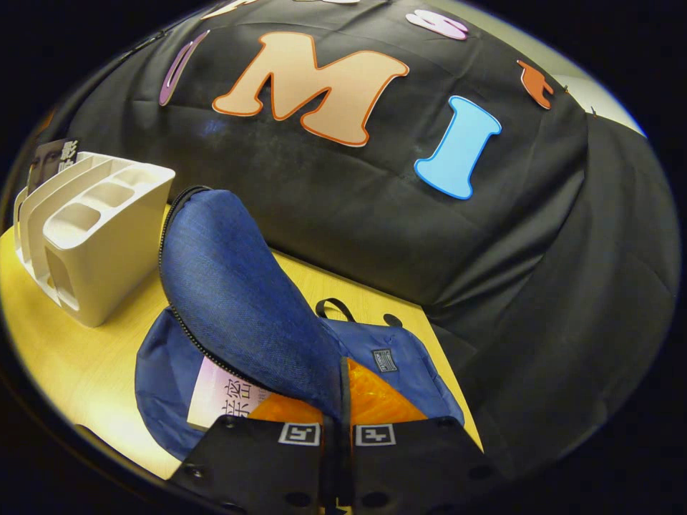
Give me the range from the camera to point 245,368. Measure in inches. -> 3.1 inches
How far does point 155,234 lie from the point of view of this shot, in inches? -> 11.1 inches
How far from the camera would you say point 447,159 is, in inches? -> 18.4 inches
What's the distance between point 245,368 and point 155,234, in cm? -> 34.9 centimetres
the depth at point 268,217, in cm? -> 54.1 centimetres
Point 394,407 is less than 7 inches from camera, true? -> yes
